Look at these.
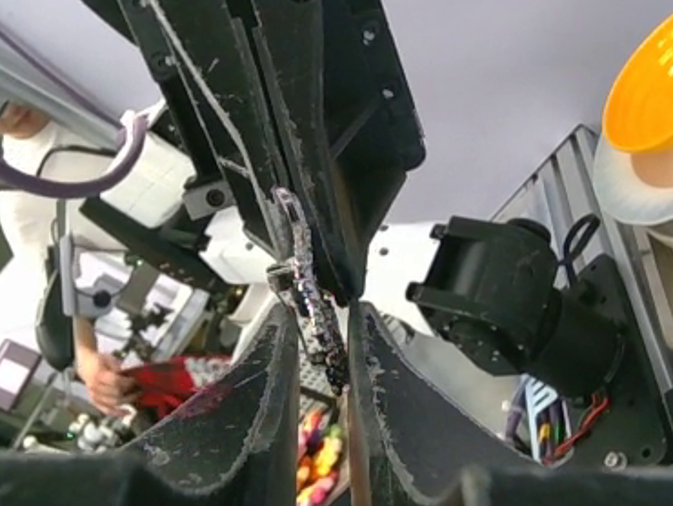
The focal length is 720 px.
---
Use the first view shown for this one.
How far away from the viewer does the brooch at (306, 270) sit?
0.150 m.

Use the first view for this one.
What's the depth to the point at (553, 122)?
0.728 m.

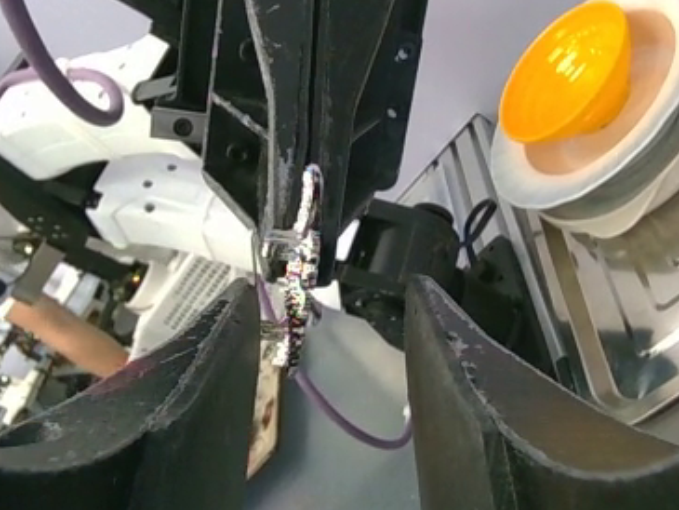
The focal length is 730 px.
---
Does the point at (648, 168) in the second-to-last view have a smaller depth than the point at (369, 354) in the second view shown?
Yes.

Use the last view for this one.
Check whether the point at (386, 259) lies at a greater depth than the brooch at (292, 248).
Yes.

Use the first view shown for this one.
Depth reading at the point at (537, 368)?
0.479 m.

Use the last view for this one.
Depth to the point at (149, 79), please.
0.367 m.

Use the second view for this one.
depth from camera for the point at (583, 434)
0.075 m.

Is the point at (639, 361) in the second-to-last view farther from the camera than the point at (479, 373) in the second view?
Yes.

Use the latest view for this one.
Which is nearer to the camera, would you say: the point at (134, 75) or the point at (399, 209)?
The point at (134, 75).

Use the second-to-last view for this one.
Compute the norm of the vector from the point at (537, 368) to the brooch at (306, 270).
0.365 m.

